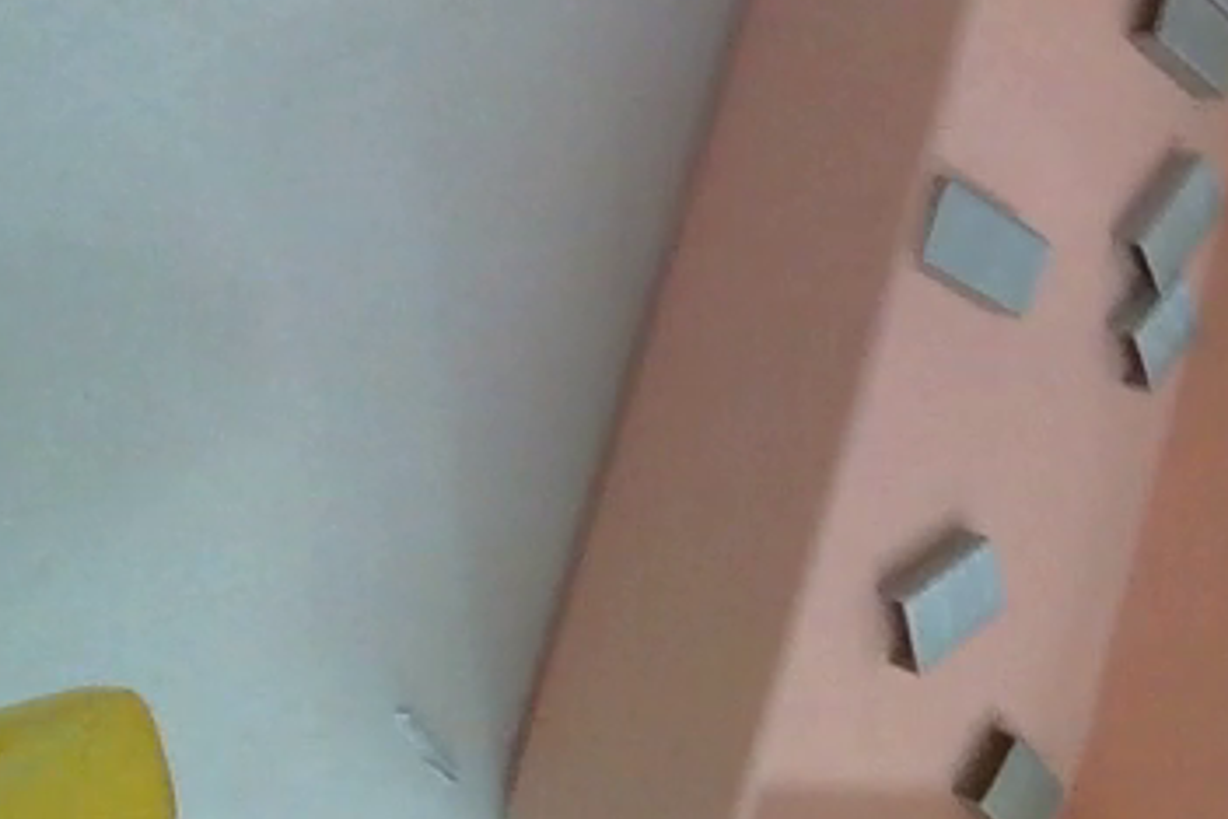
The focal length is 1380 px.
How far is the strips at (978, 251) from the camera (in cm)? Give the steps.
Actual size ~ 1.3 cm
Edge pixels: (958, 288), (1003, 209)
Size in pixels = sqrt((1003 - 958)**2 + (288 - 209)**2) = 91 px
Distance = focal length * actual size / size in pixels = 1380 * 1.3 / 91 = 19.7 cm
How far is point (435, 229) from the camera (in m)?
0.147
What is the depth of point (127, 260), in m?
0.127
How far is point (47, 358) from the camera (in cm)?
12.3
